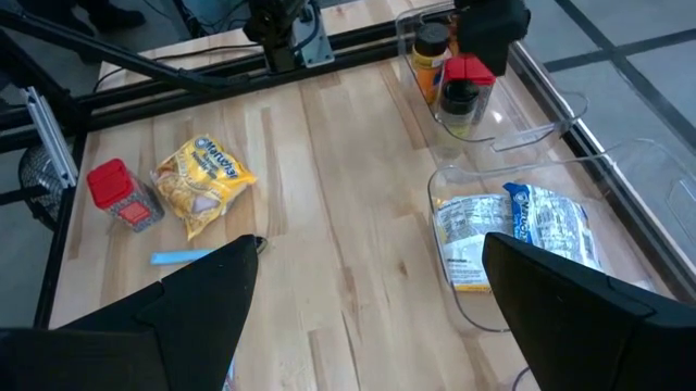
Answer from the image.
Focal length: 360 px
Smaller in real life: the beef ramen packet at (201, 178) or the red lid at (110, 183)?
the red lid
If the red lid at (110, 183) marks the destination, how far should the beef ramen packet at (201, 178) travel left/right, up/down and forward/back as the camera sees it?
left 99 mm; down 7 mm; back 40 mm
